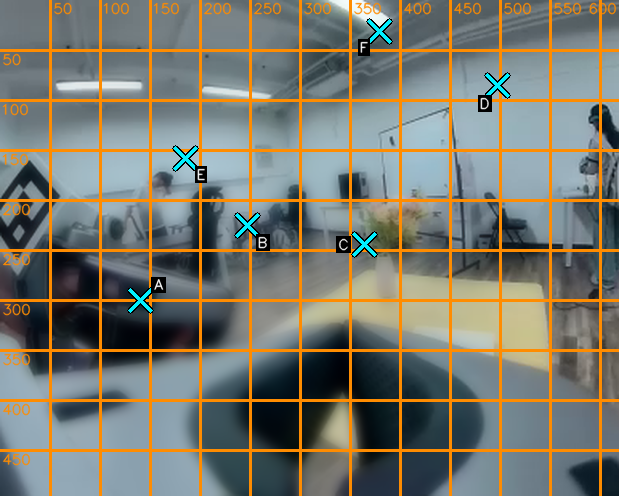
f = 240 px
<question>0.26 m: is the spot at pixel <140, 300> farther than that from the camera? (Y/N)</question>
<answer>N</answer>
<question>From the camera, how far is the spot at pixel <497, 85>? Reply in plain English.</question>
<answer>Estimated at 2.10 m.</answer>
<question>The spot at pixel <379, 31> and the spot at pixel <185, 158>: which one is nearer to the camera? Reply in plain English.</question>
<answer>The spot at pixel <379, 31> is nearer.</answer>
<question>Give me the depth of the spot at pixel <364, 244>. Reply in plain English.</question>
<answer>It's about 4.12 m away.</answer>
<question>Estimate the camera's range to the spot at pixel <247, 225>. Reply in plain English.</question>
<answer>Around 5.08 m.</answer>
